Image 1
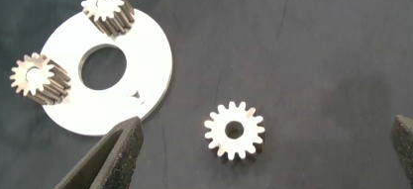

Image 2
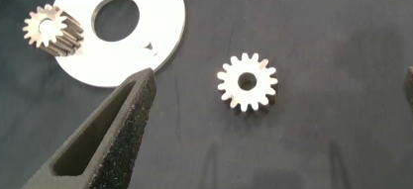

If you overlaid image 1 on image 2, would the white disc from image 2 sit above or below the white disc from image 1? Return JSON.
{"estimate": "above"}
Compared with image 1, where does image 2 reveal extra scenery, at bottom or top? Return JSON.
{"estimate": "bottom"}
